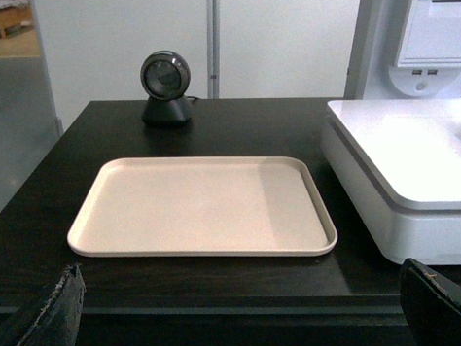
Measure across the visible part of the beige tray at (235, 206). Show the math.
Actual size ~ 30.2 cm
Edges: (82, 207), (324, 206)
Size in the image = sqrt((324 - 82)**2 + (207 - 206)**2) = 242 px
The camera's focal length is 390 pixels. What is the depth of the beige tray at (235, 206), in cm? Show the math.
Depth = focal length * actual size / size in the image = 390 * 30.2 / 242 = 48.7 cm
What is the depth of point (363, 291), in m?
0.375
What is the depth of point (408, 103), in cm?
58.0
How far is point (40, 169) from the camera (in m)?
0.609
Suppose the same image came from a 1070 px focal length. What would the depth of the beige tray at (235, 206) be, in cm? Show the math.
Depth = focal length * actual size / size in the image = 1070 * 30.2 / 242 = 133.5 cm
